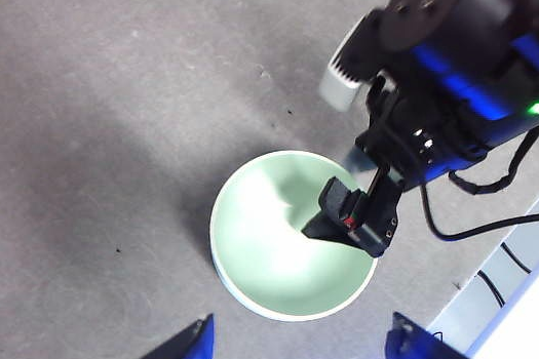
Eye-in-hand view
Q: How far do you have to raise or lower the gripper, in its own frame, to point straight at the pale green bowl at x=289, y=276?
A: 11.2 cm down
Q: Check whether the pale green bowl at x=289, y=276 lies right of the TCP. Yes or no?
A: No
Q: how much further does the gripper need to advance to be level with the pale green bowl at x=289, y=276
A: 27.1 cm
